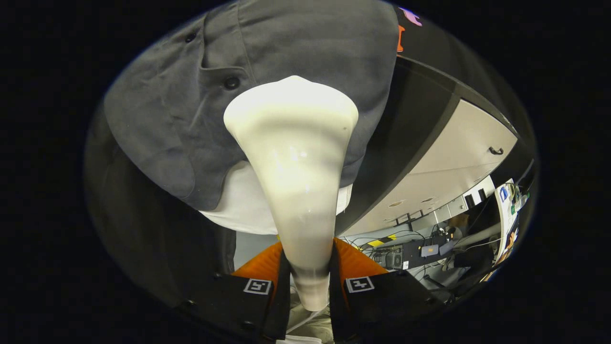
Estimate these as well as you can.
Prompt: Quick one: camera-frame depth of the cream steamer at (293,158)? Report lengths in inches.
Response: About 4.2 in.

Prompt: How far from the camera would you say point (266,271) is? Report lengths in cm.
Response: About 8.6 cm.

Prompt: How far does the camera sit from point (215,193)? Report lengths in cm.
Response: Roughly 21.5 cm from the viewpoint.

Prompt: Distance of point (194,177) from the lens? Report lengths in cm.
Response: It's roughly 18.0 cm from the lens.

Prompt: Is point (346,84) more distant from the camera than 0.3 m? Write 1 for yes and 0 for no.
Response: 0

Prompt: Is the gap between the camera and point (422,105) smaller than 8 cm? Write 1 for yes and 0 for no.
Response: 0

